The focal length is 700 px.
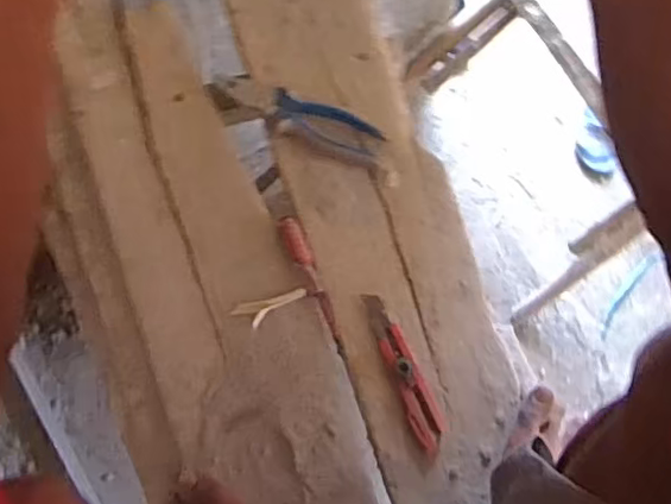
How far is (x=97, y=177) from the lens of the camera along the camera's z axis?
0.761 meters

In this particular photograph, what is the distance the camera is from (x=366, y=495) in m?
0.722

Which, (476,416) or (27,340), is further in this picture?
(27,340)

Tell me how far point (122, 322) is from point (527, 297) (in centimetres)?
136.9

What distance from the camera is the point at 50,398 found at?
6.196 ft

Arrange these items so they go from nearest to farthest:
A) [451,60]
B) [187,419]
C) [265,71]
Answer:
[187,419]
[265,71]
[451,60]

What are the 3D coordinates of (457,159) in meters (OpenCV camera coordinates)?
(0.354, -0.262, 1.998)

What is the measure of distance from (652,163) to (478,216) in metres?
1.656

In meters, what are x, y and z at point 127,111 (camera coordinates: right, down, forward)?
(-0.218, -0.148, 0.779)

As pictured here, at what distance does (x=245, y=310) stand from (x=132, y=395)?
0.469ft

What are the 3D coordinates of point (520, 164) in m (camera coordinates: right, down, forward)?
(0.523, -0.244, 1.940)

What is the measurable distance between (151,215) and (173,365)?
15.7 cm

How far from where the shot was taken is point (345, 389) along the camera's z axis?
29.16 inches

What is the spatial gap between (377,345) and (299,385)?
91mm

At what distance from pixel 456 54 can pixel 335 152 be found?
1208 millimetres

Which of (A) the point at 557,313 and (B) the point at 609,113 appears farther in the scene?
(A) the point at 557,313

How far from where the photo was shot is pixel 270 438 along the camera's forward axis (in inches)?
28.33

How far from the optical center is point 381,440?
0.731 m

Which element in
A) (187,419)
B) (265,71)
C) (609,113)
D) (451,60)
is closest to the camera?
(609,113)

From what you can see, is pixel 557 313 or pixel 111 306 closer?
pixel 111 306

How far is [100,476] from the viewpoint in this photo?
6.313ft

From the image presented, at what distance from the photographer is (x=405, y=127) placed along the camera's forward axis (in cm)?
78.5

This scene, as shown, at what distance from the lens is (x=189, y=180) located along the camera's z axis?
76.8 centimetres
